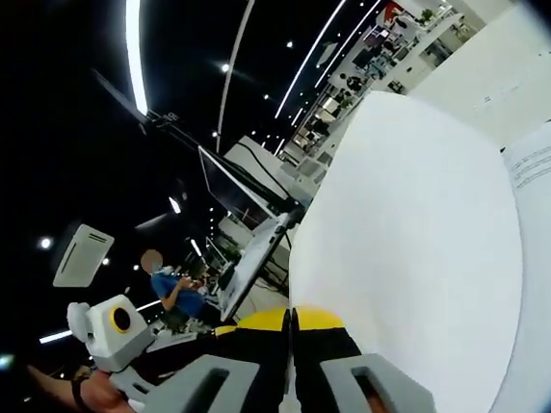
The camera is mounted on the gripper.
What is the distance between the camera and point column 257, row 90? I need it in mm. 4008 millimetres
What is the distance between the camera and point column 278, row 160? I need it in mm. 4601 millimetres
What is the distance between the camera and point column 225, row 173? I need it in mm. 426 millimetres
